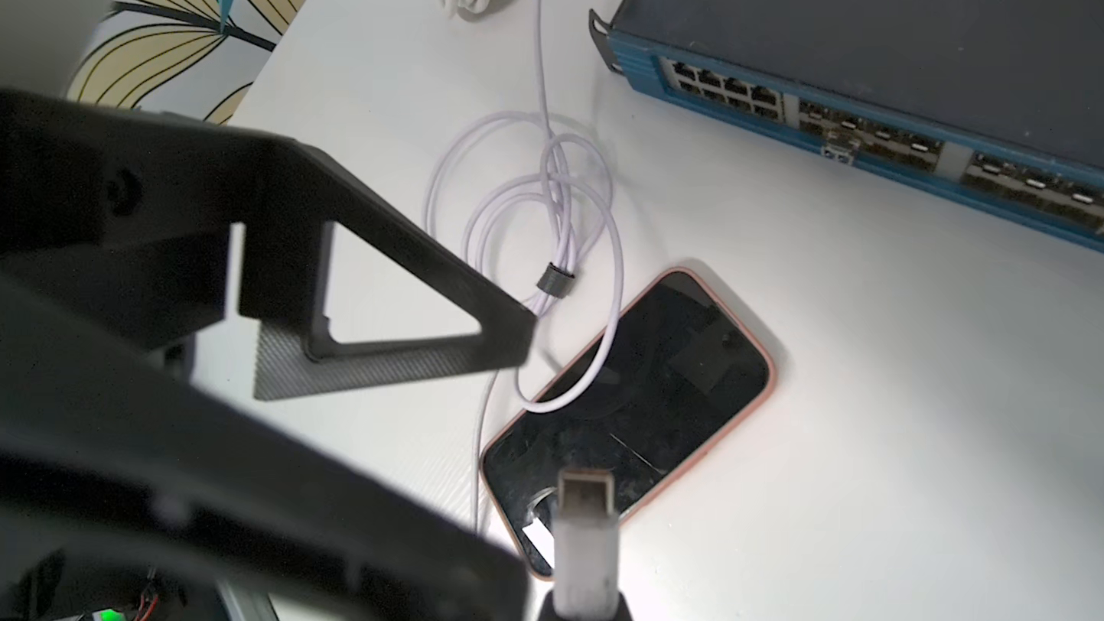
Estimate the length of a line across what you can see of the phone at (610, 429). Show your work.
Real span ~ 14.9 cm
Edge pixels: (506, 525), (734, 317)
Apparent span = sqrt((734 - 506)**2 + (525 - 317)**2) = 309 px
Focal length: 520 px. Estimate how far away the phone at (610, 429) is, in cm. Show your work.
Distance = focal length * real span / apparent span = 520 * 14.9 / 309 = 25.1 cm
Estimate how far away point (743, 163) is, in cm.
26.0
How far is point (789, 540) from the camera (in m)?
0.22
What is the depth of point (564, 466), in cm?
25.6
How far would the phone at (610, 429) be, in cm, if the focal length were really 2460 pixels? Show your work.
Distance = focal length * real span / apparent span = 2460 * 14.9 / 309 = 118.6 cm
